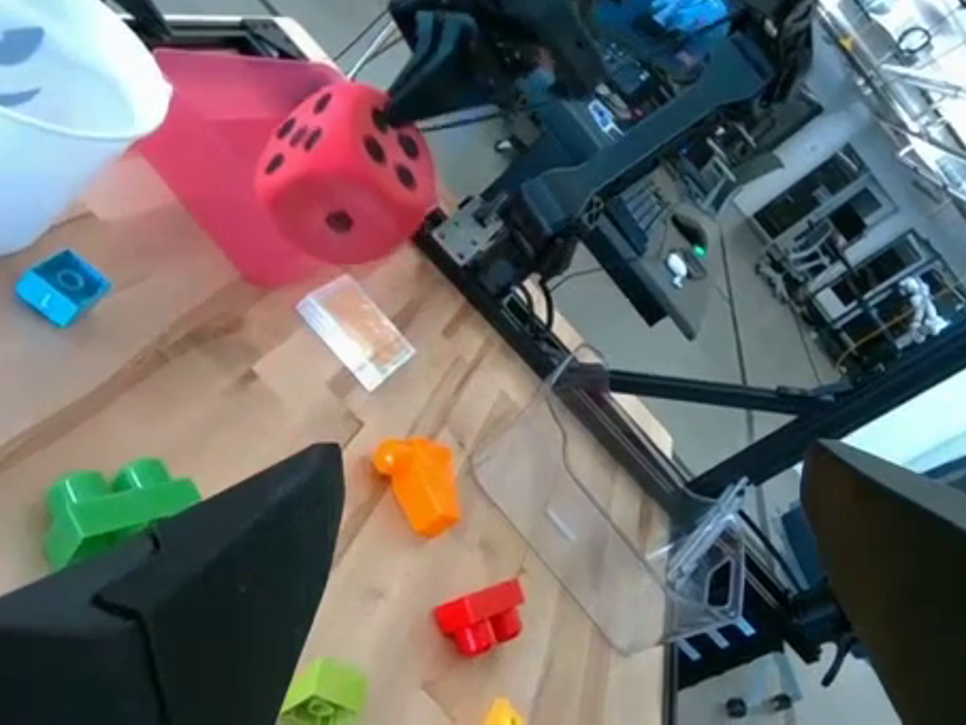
Question: How big is the sideways gap from the hand to the blue brick, and which way?
Answer: left 26.3 cm

Question: how much distance between gripper fingers and the red die at (346, 167)
Answer: 31.4 cm

Question: How far forward of the tool tip is the blue brick, along the tool axis?
Answer: 27.3 cm

